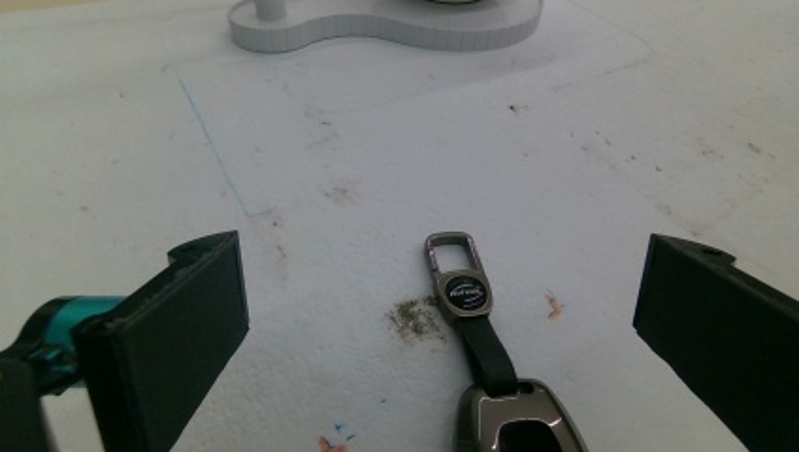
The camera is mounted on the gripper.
Prompt: The round black badge width? I need it in inches. Return JSON.
Response: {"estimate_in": 0.6}

Prompt: Depth estimate for the round black badge, please. I need it in inches. Return JSON.
Response: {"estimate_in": 6.1}

